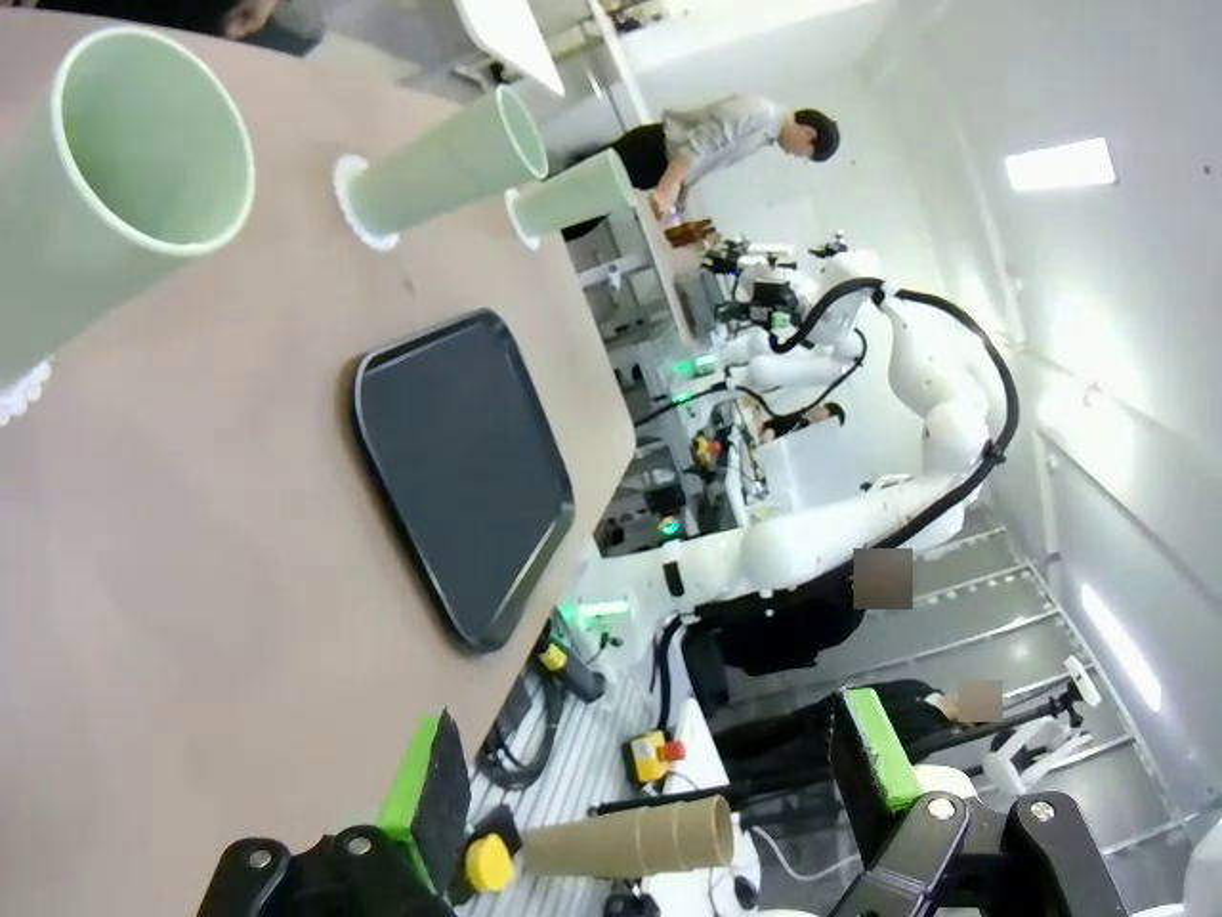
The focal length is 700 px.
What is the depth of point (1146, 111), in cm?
177.0
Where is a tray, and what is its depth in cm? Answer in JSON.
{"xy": [466, 470], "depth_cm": 62.7}
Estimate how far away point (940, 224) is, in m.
4.182
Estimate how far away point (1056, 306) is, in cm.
304.8
